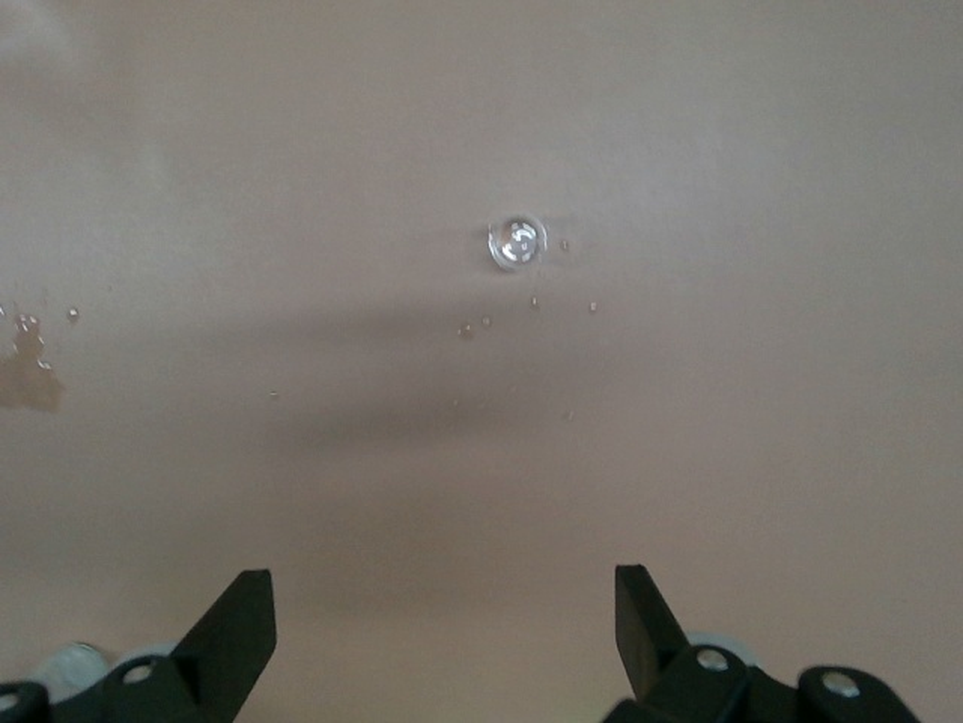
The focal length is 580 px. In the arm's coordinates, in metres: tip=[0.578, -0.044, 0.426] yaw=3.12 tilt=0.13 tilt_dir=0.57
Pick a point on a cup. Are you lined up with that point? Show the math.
Cup: at (515, 243)
Where the gripper would land: (515, 342)
Gap right in the picture ≈ 0.000 m
Gap up in the picture ≈ 0.099 m
Picture right, in the arm's axes = (cos(yaw), sin(yaw)) = (cos(3.12), sin(3.12)) = (-1.000, 0.022)
Picture up, in the arm's axes = (-sin(yaw), cos(yaw)) = (-0.022, -1.000)
Move = gap right × picture right + gap up × picture up = 0.000 × (-1.000, 0.022) + 0.099 × (-0.022, -1.000) = (-0.002, -0.099) m
New position = tip + move = (0.578, -0.044) + (-0.002, -0.099) = (0.576, -0.143) m
Length of the move = √((-0.002)² + (-0.099)²) = 0.099 m
Lined up (within 0.02 m)? 0.099 ≥ 0.02, so no
